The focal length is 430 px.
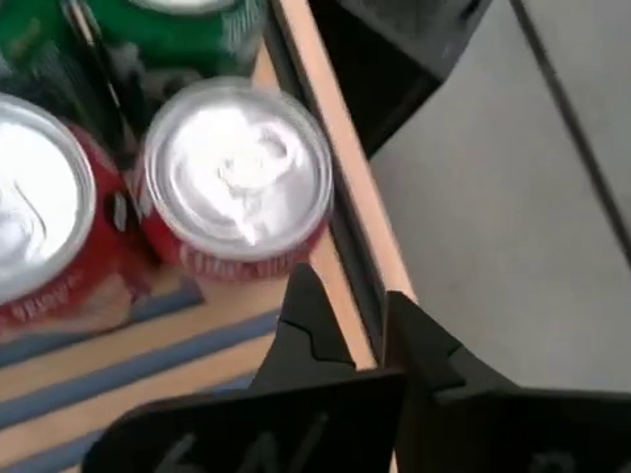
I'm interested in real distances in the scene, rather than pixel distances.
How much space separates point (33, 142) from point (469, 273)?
116.3 cm

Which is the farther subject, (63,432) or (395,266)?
(395,266)

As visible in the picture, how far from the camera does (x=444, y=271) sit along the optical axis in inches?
44.95

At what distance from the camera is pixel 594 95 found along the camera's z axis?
56.52 inches

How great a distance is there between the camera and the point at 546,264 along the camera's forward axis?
1218 millimetres

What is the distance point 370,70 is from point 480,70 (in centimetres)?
83.6

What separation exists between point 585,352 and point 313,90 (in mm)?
1273

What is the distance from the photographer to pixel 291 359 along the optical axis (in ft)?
0.247

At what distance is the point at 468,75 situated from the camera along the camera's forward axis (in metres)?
1.326

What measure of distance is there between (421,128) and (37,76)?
1.194 m

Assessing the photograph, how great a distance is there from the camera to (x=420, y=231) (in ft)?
3.776

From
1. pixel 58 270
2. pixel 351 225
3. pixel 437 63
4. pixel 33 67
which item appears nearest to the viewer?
pixel 58 270

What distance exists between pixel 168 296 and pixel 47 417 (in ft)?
0.239

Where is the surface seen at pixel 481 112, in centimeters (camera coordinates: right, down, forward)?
(52.0, -38.8, 130.0)

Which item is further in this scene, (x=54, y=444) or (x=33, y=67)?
(x=54, y=444)

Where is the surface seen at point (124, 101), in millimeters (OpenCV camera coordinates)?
(-78, -55, 179)

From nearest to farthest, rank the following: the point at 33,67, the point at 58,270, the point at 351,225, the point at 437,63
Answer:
the point at 58,270 < the point at 33,67 < the point at 351,225 < the point at 437,63

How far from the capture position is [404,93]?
27.17 inches

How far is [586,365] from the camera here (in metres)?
1.163

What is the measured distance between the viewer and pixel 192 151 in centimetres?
12.1

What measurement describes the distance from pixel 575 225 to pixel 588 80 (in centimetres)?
56.7

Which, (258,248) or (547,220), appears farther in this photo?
(547,220)

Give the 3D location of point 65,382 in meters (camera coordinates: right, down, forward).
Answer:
(-0.116, 0.068, 0.203)
